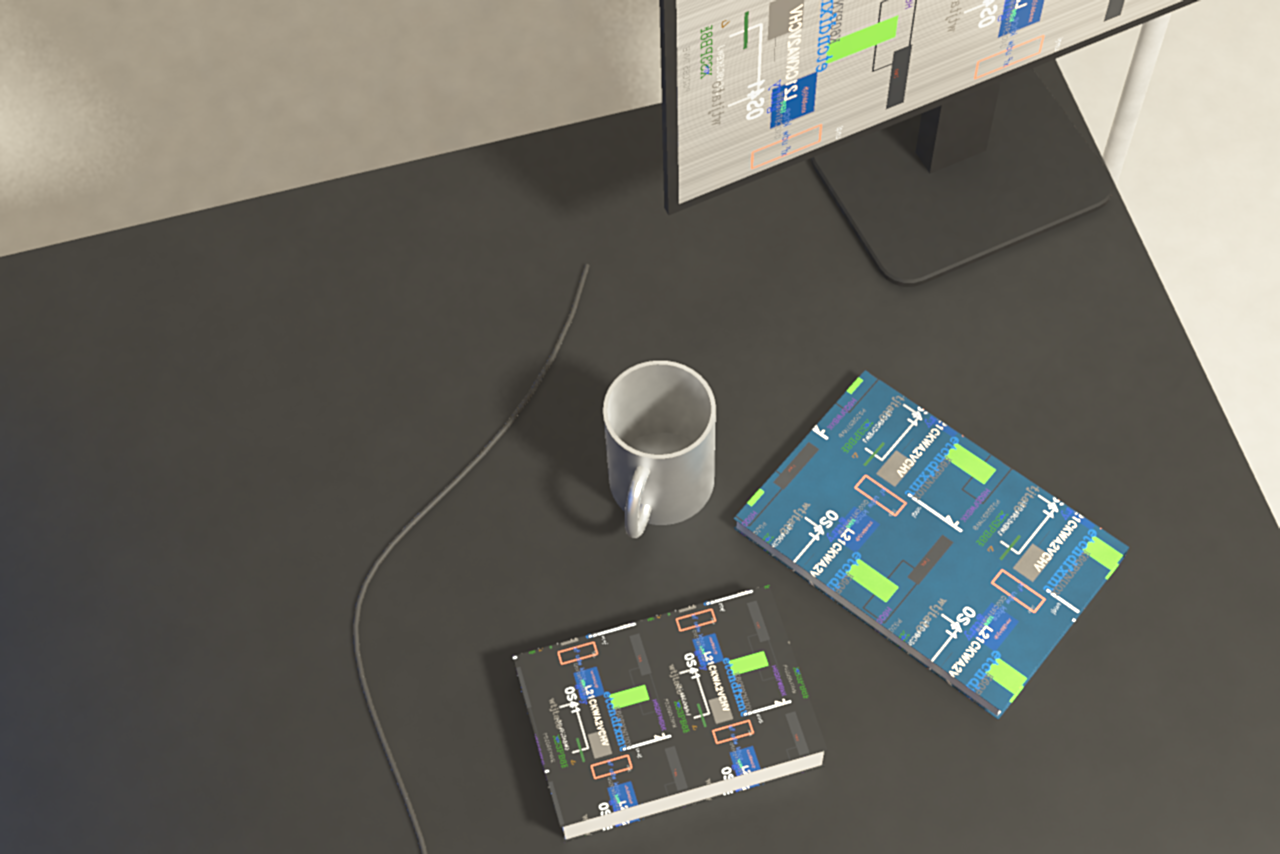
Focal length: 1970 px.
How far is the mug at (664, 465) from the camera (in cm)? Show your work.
Real span ≈ 13.0 cm
Edges: (655, 361), (669, 523)
Span in the image = √((669 - 655)² + (523 - 361)²) = 163 px
Distance = focal length · real span / span in the image = 1970 · 13.0 / 163 = 157.1 cm
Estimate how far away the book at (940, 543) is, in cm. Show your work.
Real span ≈ 24.9 cm
Edges: (800, 443), (1064, 633)
Span in the image = √((1064 - 800)² + (633 - 443)²) = 325 px
Distance = focal length · real span / span in the image = 1970 · 24.9 / 325 = 150.9 cm
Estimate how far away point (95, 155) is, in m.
2.638
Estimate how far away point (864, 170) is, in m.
1.679
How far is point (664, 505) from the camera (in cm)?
150.5
